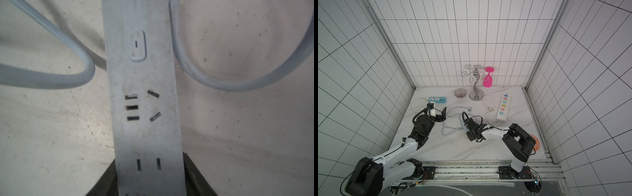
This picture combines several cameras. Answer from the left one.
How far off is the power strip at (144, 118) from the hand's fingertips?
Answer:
4.3 cm.
